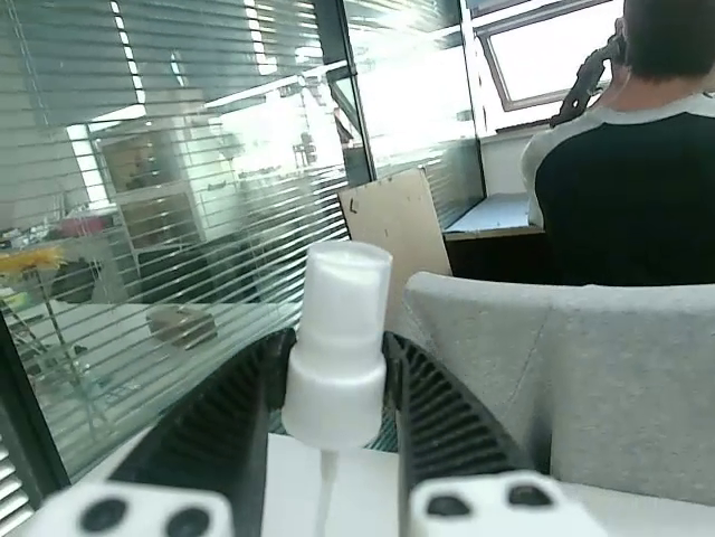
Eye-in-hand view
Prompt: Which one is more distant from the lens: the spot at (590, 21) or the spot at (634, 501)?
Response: The spot at (590, 21)

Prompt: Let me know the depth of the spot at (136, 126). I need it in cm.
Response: 81.8 cm

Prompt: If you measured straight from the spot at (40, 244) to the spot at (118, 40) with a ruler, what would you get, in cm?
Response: 34.9 cm

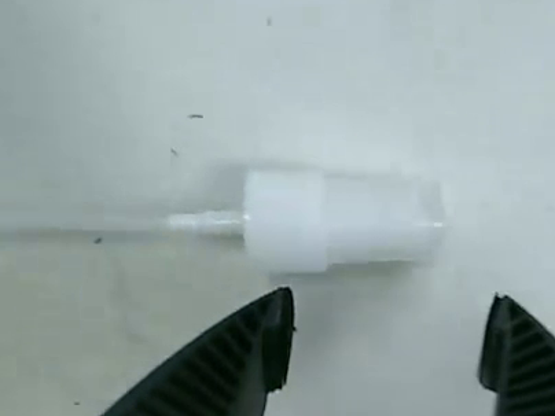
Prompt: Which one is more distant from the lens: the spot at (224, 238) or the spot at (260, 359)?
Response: The spot at (224, 238)

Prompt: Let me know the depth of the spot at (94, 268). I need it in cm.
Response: 15.9 cm

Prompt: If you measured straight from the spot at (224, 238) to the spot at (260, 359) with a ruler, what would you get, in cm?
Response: 4.3 cm

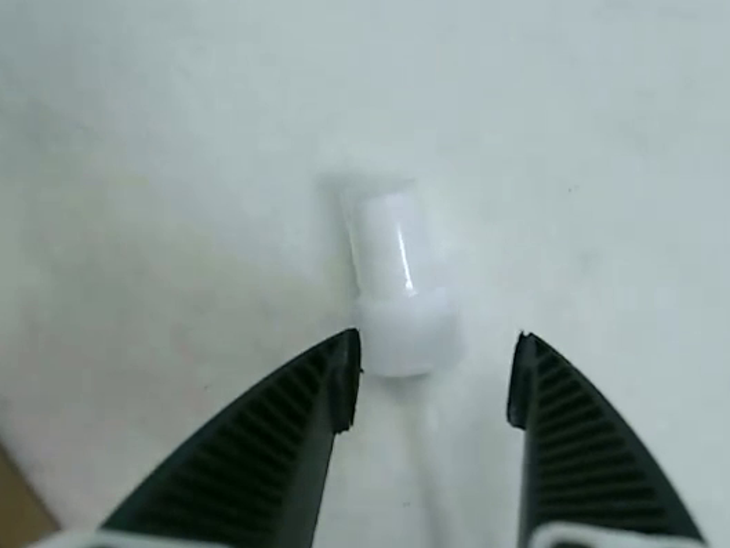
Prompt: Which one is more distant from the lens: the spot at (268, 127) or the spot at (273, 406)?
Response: The spot at (268, 127)

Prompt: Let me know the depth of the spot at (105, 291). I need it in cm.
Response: 16.1 cm

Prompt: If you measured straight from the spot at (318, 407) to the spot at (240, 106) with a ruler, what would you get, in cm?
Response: 7.4 cm

